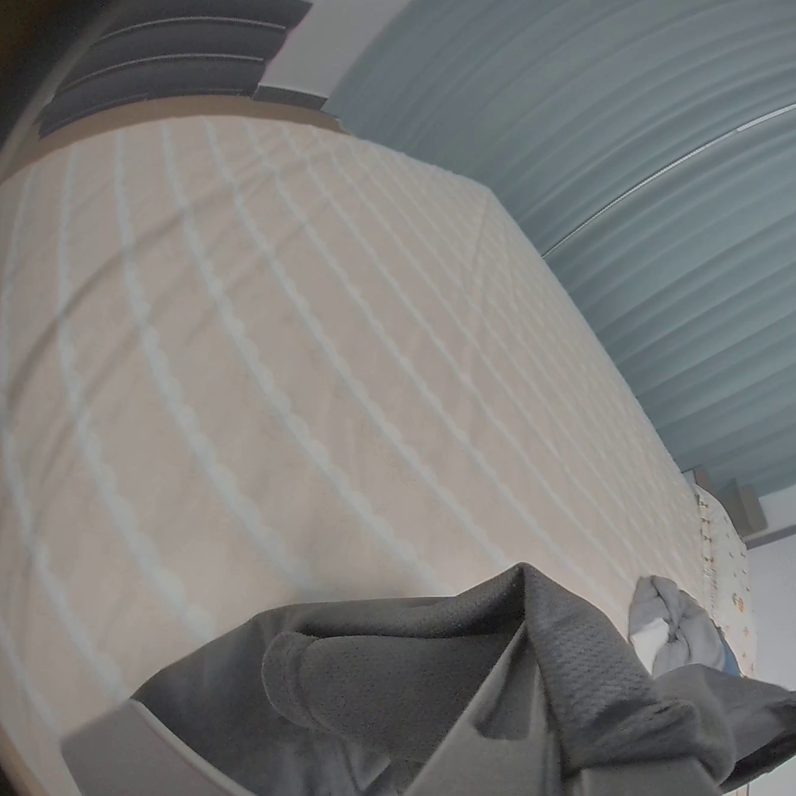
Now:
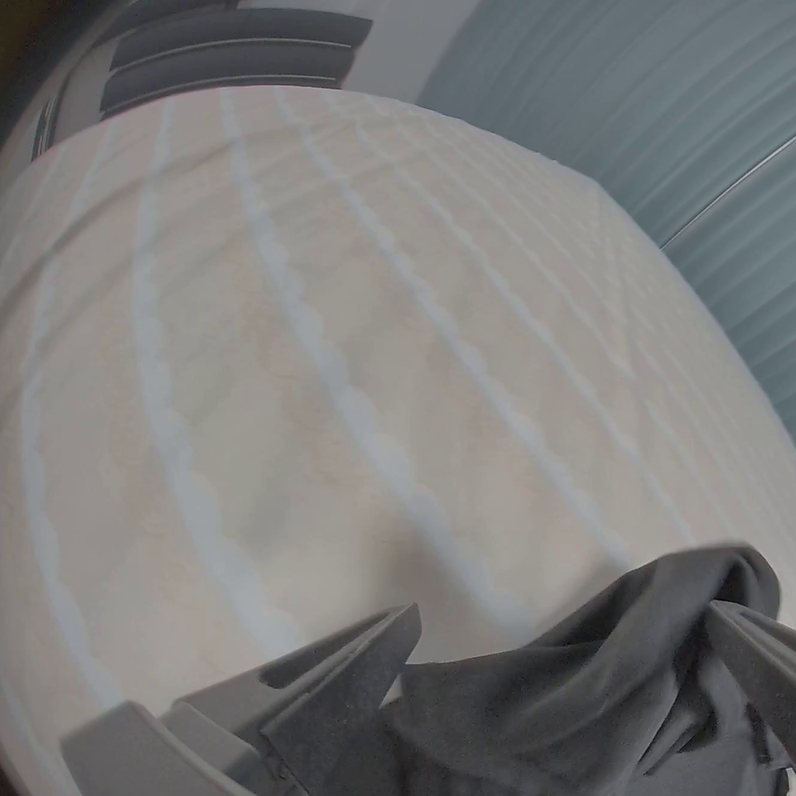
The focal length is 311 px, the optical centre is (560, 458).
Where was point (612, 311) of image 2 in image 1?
[467, 335]
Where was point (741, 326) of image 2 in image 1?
[615, 324]
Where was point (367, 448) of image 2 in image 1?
[306, 448]
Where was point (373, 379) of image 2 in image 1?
[305, 409]
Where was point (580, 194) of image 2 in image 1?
[467, 211]
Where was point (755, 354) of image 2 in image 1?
[627, 349]
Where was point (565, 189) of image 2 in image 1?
[452, 209]
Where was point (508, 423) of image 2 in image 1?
[381, 429]
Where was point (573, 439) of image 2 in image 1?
[422, 435]
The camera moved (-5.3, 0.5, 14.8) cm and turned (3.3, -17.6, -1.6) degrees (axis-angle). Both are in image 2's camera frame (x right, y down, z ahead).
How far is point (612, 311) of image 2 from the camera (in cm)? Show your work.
In image 1: (467, 335)
Lens distortion: too large to triangulate
Depth ≈ 33.5 cm
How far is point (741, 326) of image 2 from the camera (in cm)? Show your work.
In image 1: (615, 324)
Lens distortion: too large to triangulate
Depth ≈ 105.3 cm
